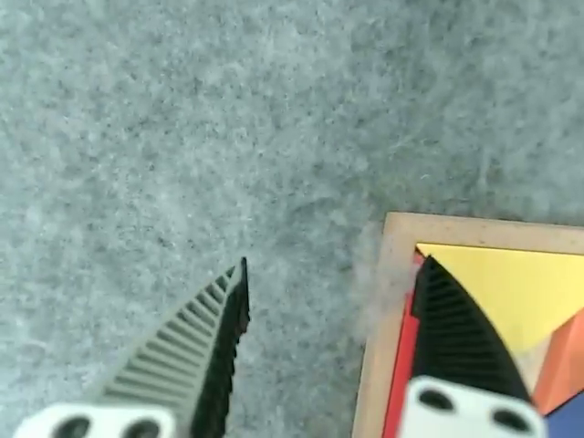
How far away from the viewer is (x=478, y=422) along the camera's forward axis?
0.070 m

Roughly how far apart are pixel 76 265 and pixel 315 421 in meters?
0.113

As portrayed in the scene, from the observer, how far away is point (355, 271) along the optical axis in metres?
0.161

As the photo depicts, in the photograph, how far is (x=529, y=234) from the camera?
16.2 centimetres

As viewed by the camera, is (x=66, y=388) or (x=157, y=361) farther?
(x=66, y=388)

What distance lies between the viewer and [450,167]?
0.157m

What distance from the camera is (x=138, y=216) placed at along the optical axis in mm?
147

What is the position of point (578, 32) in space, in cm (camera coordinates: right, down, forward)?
(10.8, -7.0, 15.3)

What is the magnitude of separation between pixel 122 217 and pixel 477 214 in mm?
134

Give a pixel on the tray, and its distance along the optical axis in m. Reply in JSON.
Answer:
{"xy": [493, 231], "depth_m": 0.160}

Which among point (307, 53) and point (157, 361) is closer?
point (157, 361)

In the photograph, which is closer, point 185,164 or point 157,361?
point 157,361

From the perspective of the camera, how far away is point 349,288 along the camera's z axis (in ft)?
0.531

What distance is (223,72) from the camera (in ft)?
0.460

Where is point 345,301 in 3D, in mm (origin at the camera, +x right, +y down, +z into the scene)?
(22, 32, 163)

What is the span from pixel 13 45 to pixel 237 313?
111 mm

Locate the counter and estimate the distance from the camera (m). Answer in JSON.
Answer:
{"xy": [183, 137], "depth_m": 0.143}

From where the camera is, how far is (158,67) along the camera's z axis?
13.7 centimetres

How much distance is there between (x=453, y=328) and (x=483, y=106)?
9.5cm
